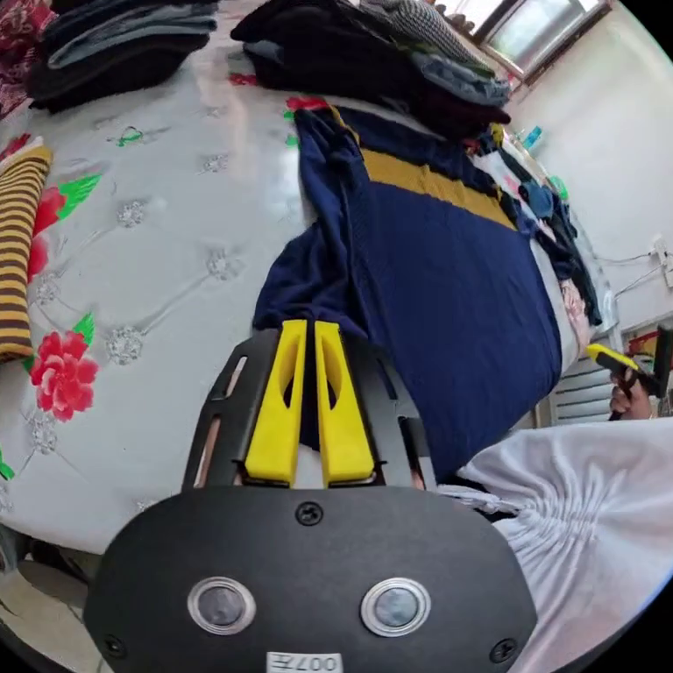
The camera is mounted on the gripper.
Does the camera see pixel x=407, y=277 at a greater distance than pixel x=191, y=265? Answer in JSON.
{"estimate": true}
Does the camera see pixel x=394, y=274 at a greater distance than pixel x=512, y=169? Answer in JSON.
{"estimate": false}
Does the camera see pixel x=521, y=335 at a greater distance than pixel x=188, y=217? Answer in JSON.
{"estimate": true}
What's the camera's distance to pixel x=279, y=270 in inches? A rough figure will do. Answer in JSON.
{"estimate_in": 9}
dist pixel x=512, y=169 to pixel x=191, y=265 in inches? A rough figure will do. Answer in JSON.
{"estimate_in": 52}
